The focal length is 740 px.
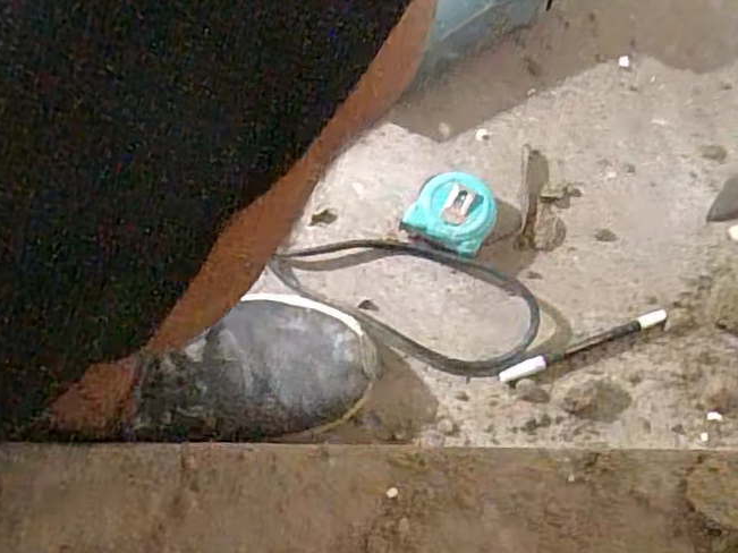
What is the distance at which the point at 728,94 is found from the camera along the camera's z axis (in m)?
0.671

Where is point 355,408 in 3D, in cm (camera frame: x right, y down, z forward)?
(-1.0, 10.3, 57.9)

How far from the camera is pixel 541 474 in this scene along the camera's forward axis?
492mm

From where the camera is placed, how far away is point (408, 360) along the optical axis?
0.596 metres

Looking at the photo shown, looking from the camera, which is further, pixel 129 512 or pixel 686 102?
pixel 686 102

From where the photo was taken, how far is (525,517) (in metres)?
0.484

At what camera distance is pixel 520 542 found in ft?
1.575

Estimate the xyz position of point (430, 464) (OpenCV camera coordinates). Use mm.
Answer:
(41, 125, 493)

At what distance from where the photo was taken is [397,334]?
1.972 feet

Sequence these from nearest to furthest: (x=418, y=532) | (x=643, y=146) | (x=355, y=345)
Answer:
(x=418, y=532), (x=355, y=345), (x=643, y=146)

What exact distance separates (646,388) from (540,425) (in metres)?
0.093

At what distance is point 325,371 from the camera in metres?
0.560

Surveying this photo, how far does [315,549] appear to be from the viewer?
48.3cm

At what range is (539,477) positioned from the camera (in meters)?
0.491

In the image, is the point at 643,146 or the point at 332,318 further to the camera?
the point at 643,146

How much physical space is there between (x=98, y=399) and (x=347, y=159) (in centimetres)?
29.6

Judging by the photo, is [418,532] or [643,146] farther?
[643,146]

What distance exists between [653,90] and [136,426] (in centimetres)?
52.9

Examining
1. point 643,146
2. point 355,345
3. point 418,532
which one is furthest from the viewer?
point 643,146

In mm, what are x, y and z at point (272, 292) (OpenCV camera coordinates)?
(-79, 13, 609)

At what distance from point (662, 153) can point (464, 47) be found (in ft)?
0.665

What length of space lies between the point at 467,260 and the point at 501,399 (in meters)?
0.118

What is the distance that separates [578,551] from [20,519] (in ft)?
1.176
